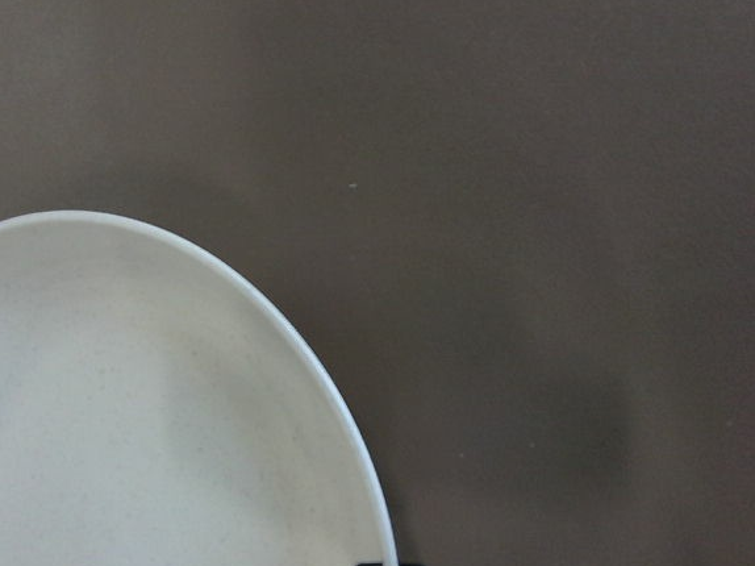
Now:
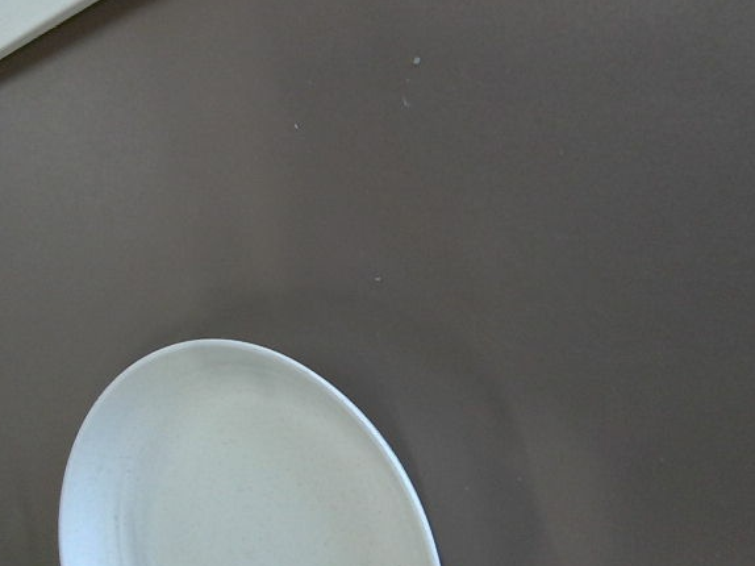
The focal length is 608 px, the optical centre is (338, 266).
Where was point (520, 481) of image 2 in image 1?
[556, 459]
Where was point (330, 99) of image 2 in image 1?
out of view
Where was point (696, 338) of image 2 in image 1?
out of view
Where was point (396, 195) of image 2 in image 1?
[391, 33]
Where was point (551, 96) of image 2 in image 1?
out of view
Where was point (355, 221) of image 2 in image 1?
[330, 76]
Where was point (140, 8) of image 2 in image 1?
out of view
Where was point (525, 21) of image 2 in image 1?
out of view
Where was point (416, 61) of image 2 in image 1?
out of view
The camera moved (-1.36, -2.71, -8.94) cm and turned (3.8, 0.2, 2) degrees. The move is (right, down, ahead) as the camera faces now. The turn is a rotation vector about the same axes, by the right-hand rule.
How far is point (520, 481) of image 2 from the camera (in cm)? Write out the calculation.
Match in image 1: (556, 459)
Lens distortion: small
Without the rotation = (556, 459) rotated by (-3.8, -0.2, -2) degrees = (566, 496)
Disparity in x = 566 - 520 = 46 px
Pixels from centre = 566 - 338 = 228 px
Depth = (focal length * move right - pixels from centre * move ahead) / disparity = (608 * (-1.36) - 228 * (-8.94)) / 46 = (-826.88 - (-2038.32)) / 46 = 1211.44 / 46 = 26.3 cm
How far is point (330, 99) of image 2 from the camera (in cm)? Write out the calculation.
Match in image 1: out of view, so can't triangulate
Depth by eye ≈ 29.7 cm
